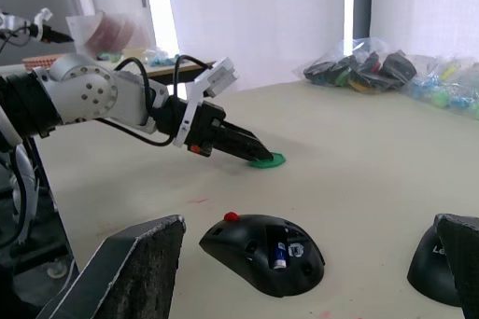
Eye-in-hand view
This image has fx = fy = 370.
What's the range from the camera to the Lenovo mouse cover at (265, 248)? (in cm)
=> approximately 27.2 centimetres
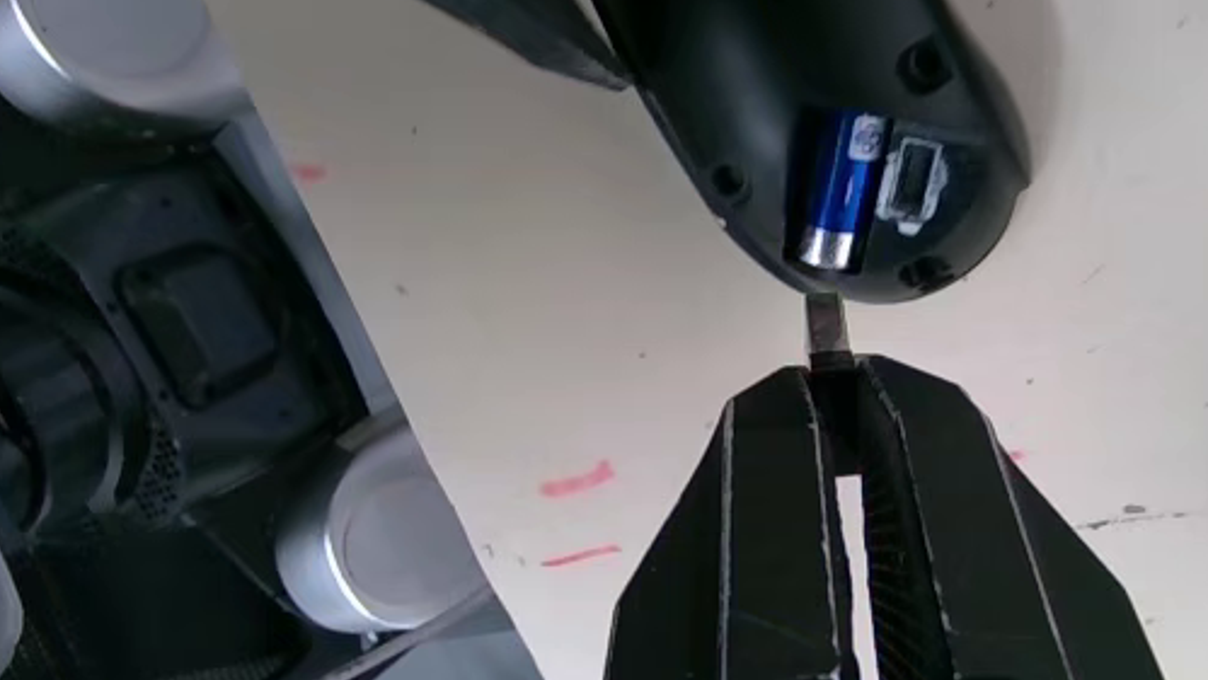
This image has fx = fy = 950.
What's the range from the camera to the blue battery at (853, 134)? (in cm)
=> approximately 16.8 centimetres
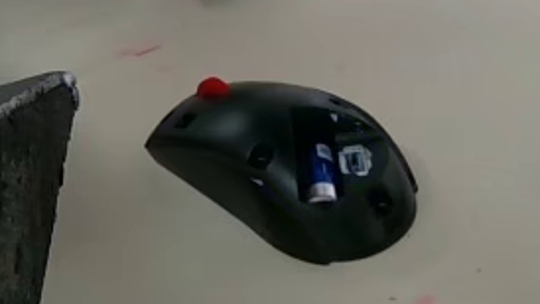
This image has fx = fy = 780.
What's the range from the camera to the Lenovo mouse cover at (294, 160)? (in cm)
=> approximately 26.5 centimetres
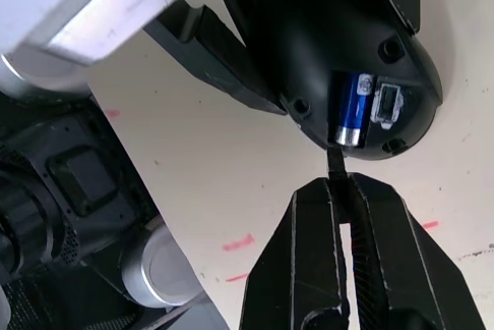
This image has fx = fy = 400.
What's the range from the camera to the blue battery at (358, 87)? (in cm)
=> approximately 14.2 centimetres
